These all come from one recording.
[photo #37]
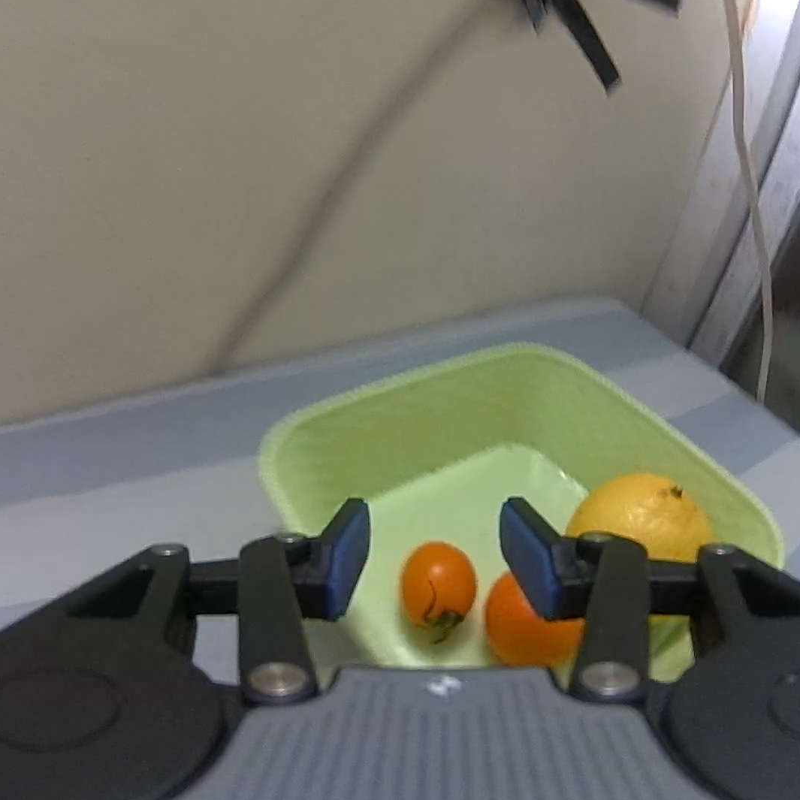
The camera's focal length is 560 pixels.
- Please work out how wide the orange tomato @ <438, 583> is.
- About 2.9 centimeters
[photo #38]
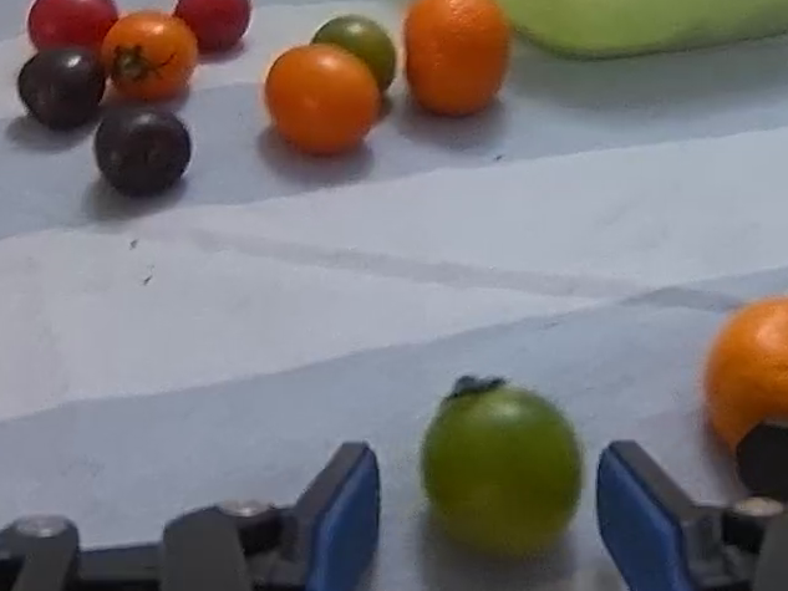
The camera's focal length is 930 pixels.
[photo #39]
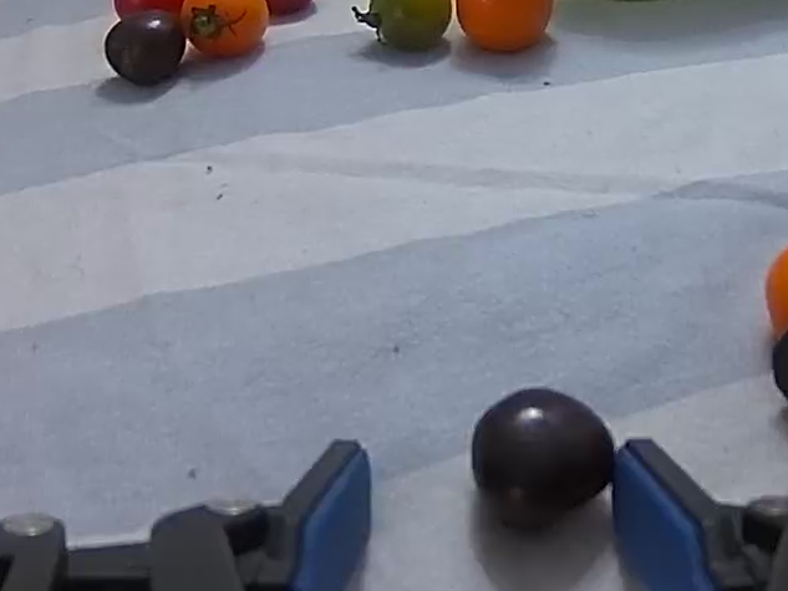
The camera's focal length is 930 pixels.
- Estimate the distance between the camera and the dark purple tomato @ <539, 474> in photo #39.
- About 14.7 centimeters
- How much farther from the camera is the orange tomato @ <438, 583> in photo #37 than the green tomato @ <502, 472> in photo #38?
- 5.0 centimeters
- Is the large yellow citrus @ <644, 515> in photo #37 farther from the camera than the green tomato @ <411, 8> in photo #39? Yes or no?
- No
